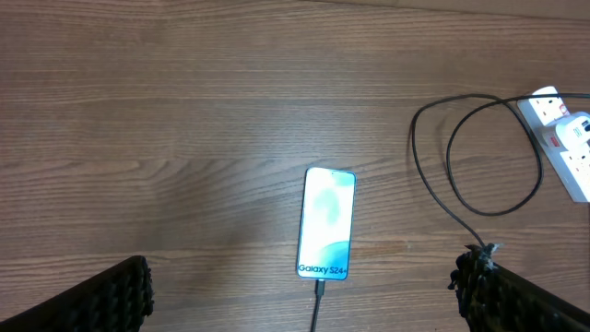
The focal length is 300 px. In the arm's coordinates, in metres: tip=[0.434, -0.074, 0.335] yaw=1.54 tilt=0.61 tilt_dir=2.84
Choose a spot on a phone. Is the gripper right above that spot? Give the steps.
Phone: pixel (330, 183)
Spot straight below the gripper: (249, 218)
Error right in the image ≈ 0.115 m
Error up in the image ≈ 0.053 m
Image right, in the arm's axes = (cos(yaw), sin(yaw)) = (cos(1.54), sin(1.54)) = (0.031, 1.000)
Image up, in the arm's axes = (-sin(yaw), cos(yaw)) = (-1.000, 0.031)
Move = error right × image right + error up × image up = 0.115 × (0.031, 1.000) + 0.053 × (-1.000, 0.031) = (-0.049, 0.117) m
Goal = tip + move = (0.434, -0.074) + (-0.049, 0.117) = (0.385, 0.043) m
Distance to move = √((-0.049)² + 0.117²) = 0.127 m
Lined up (within 0.02 m)? 0.127 ≥ 0.02, so no
